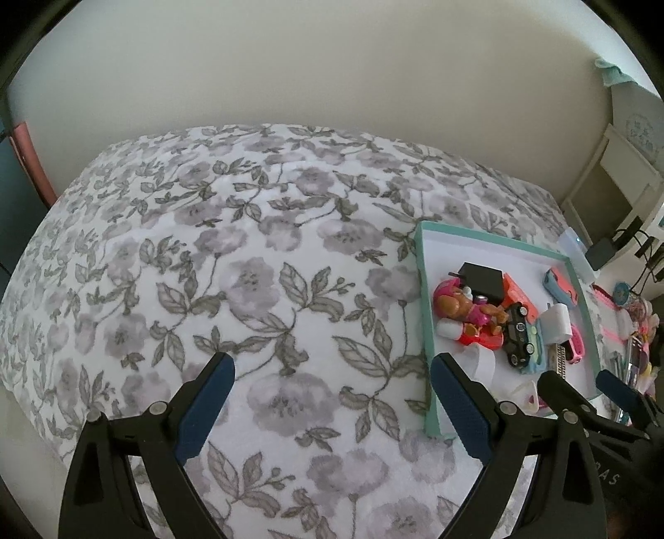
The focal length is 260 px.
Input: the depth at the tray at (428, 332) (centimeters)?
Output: 22.4 centimeters, roughly.
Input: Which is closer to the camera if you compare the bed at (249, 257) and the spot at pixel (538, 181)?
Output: Should be the bed at (249, 257).
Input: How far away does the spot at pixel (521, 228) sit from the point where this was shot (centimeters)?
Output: Depth: 33.7 centimeters.
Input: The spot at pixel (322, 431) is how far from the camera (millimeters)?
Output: The depth is 193 millimeters.
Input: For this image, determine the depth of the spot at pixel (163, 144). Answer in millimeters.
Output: It's roughly 431 millimeters from the lens.
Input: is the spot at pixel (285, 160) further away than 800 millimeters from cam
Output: No.
